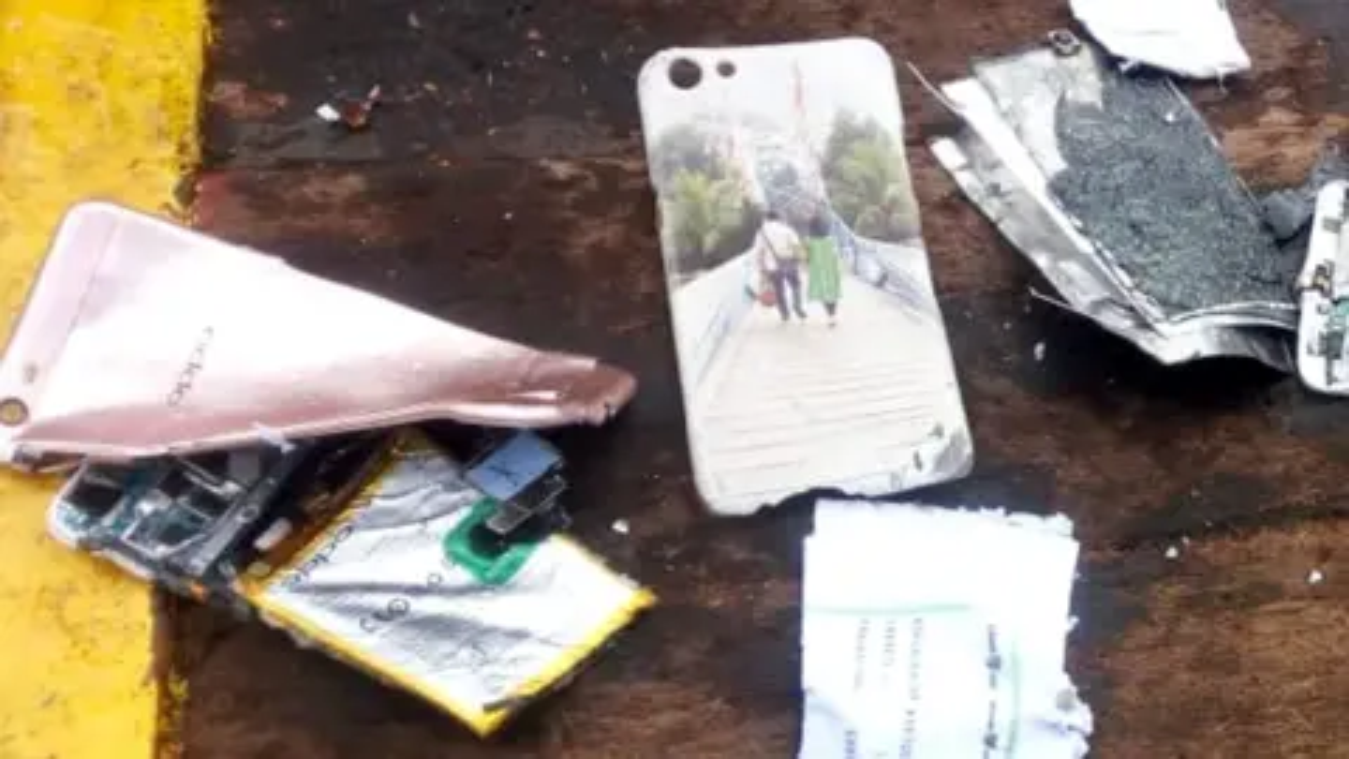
In the real world, the longest dimension of the white phone case is about 14.9 centimeters.
A grasp on the white phone case requires a jaw opening of about 8.4 centimeters.
The scene depth at the small metal piece at [518, 482] is 100.2 centimeters.
The distance between the camera and the white phone case comes out to 105.1 centimeters.
